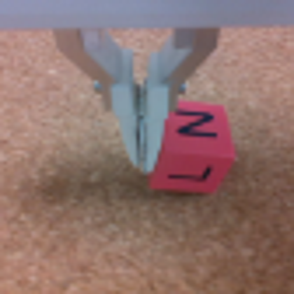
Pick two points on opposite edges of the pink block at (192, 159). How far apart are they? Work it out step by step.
Actual size ≈ 4.3 cm
Opposite edges: (192, 103), (192, 190)
Apparent size = 190 - 103 = 87 px
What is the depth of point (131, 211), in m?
0.190
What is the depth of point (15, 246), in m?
0.180
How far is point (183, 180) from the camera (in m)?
0.180
